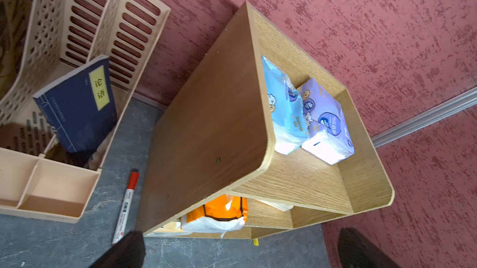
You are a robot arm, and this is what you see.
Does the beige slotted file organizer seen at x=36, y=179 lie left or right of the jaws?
Left, judging by the image.

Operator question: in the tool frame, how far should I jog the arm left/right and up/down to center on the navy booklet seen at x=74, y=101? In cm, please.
To line the gripper up with the navy booklet seen at x=74, y=101 in its own frame, it should move 28.6 centimetres to the left and 3.9 centimetres down.

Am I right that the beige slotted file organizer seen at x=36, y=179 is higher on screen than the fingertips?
Yes.

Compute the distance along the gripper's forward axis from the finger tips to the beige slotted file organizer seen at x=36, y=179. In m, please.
Still 0.203 metres.

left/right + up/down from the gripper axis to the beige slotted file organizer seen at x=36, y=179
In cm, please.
The gripper should go 34.4 centimetres to the left and 14.6 centimetres down.

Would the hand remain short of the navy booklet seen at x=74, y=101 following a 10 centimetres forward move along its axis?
Yes.

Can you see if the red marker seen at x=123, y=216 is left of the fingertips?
Yes.

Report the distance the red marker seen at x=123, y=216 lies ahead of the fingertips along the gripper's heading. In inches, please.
9.1 inches or so.

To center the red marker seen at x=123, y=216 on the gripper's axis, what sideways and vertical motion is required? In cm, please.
In gripper coordinates, pointing the fingers straight at the red marker seen at x=123, y=216 calls for a shift of 24.1 centimetres to the left and 26.0 centimetres down.

